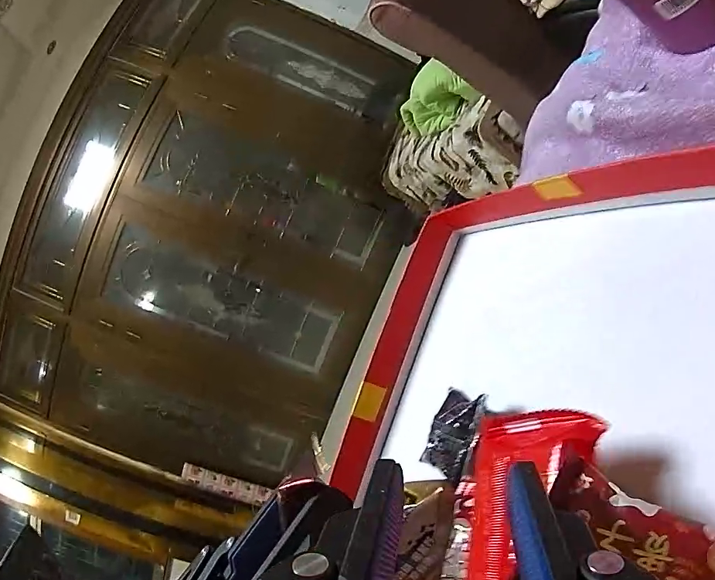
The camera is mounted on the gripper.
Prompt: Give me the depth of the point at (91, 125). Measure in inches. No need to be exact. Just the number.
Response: 105

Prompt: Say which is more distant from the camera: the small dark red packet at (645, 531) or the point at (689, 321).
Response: point at (689, 321)

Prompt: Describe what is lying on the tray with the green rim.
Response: The tray's rim is red rather than green, and shiny packets are lying on it.

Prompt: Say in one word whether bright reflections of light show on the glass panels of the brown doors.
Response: Yes

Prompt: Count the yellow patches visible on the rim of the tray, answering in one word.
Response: Two

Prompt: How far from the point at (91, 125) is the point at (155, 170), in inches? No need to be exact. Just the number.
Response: 24

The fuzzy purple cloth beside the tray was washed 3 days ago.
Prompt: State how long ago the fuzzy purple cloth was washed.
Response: The fuzzy purple cloth was washed 3 days ago.

